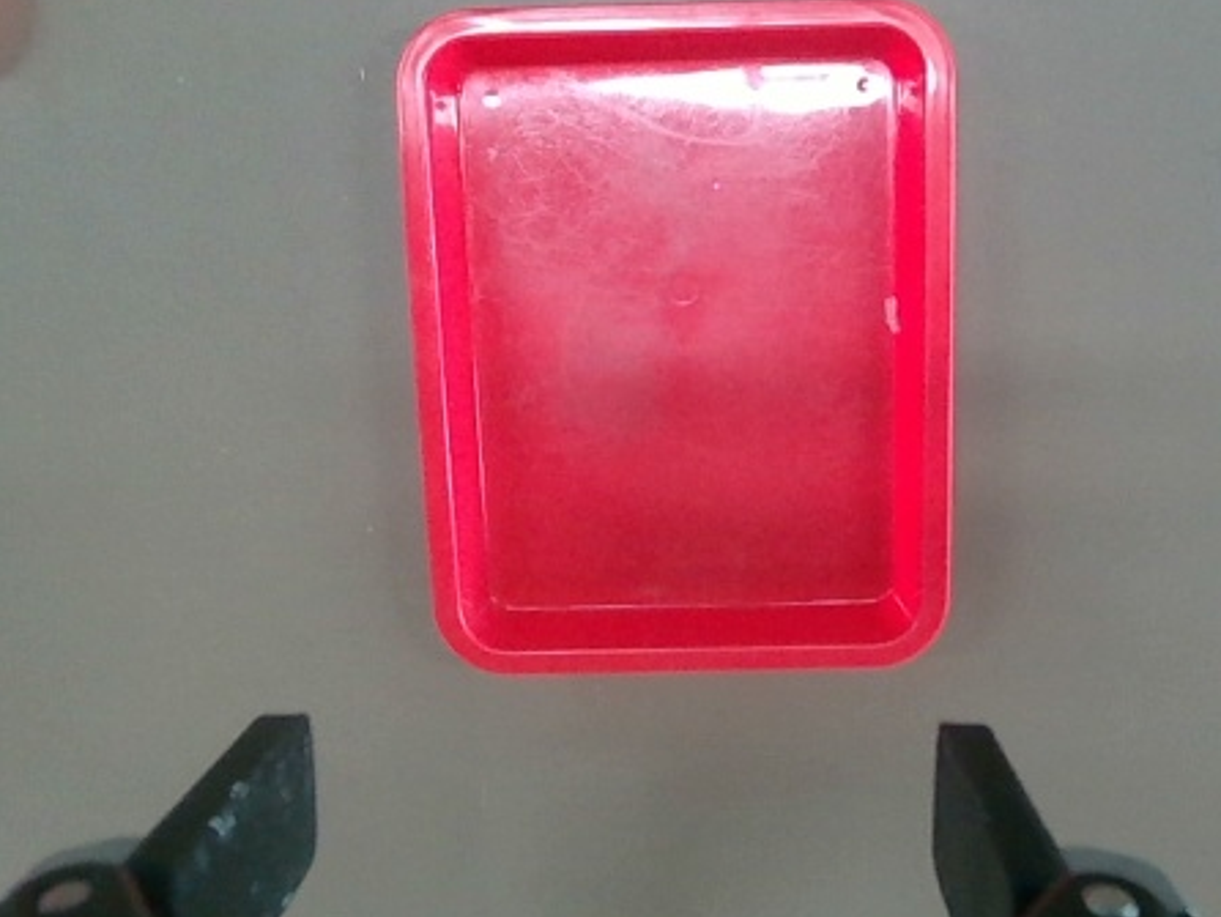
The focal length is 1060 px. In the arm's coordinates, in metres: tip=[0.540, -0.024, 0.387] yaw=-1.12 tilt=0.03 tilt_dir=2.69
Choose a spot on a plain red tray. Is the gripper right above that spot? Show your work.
Plain red tray: pixel (672, 329)
Where the gripper would land: (695, 372)
Gap right in the image ≈ -0.012 m
Gap up in the image ≈ 0.023 m
Image right, in the arm's axes = (cos(yaw), sin(yaw)) = (cos(-1.12), sin(-1.12)) = (0.436, -0.900)
Image up, in the arm's axes = (-sin(yaw), cos(yaw)) = (0.900, 0.436)
Move = gap right × image right + gap up × image up = -0.012 × (0.436, -0.900) + 0.023 × (0.900, 0.436) = (0.015, 0.021) m
Target = tip + move = (0.540, -0.024) + (0.015, 0.021) = (0.555, -0.003) m
Distance to move = √(0.015² + 0.021²) = 0.026 m
Lined up (within 0.02 m)? 0.026 ≥ 0.02, so no
